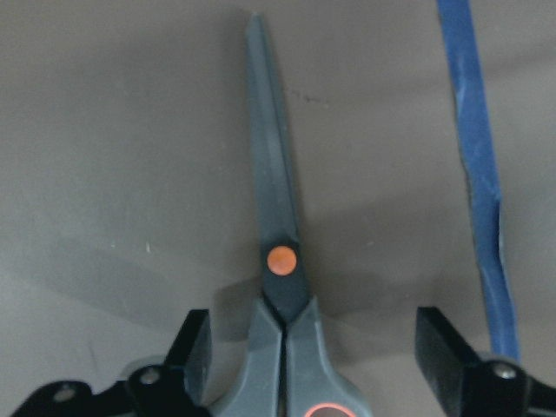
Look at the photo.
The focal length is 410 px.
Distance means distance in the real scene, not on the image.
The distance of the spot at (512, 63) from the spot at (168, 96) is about 11.4 cm.
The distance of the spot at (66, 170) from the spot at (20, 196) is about 2.1 cm.
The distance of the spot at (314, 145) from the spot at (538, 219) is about 8.2 cm.
